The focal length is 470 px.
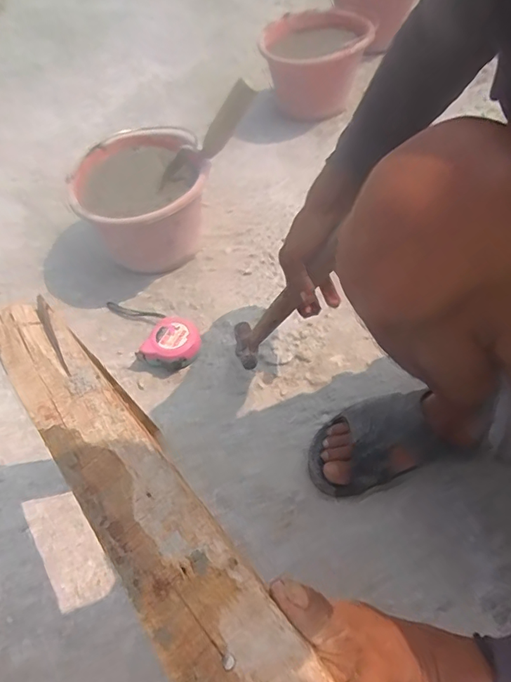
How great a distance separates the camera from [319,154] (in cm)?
102.5

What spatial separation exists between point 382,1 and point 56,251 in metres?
0.967

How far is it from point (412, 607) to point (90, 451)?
0.413 metres

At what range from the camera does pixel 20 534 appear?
0.595 meters

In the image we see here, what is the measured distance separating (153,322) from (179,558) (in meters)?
0.557

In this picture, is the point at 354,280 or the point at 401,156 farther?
the point at 354,280

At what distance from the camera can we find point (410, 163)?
0.771 feet

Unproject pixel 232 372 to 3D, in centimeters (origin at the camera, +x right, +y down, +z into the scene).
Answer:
(-3.4, 4.6, 69.1)

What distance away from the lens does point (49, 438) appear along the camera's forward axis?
308mm

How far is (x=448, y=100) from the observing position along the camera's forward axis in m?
0.484

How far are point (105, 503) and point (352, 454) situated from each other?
1.223ft

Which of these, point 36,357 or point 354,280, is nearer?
point 354,280

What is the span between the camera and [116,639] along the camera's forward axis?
516 mm

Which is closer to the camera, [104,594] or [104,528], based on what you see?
[104,528]

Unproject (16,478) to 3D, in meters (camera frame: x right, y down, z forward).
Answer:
(-0.323, 0.186, 0.634)

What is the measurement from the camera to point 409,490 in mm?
577

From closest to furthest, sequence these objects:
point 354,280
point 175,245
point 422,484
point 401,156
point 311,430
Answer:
point 401,156 → point 354,280 → point 422,484 → point 311,430 → point 175,245

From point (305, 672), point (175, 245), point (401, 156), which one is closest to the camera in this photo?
point (305, 672)

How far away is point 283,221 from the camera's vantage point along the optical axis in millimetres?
897

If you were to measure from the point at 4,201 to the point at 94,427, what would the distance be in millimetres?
860

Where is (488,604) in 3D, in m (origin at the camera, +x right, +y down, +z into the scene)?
(0.249, 0.281, 0.511)

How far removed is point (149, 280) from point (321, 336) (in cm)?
32.1

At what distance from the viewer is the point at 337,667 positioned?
242 millimetres
